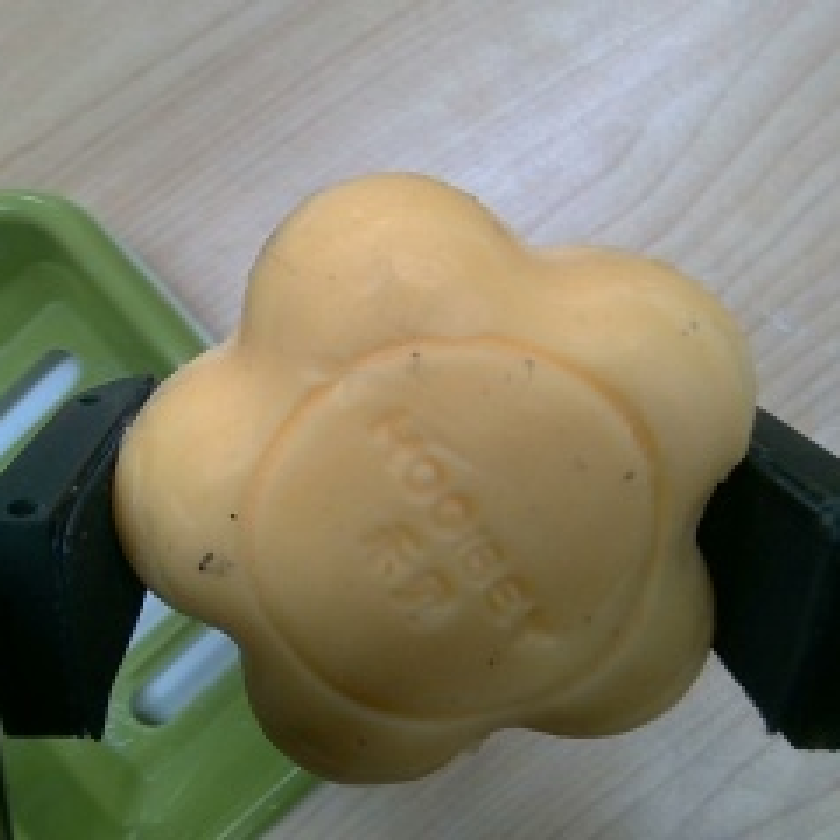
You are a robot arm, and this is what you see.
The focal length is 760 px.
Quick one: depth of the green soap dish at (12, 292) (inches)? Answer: That's 6.6 in.
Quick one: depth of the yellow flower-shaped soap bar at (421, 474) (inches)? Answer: That's 2.4 in.
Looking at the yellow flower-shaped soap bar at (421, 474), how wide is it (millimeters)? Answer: I'd say 55 mm.
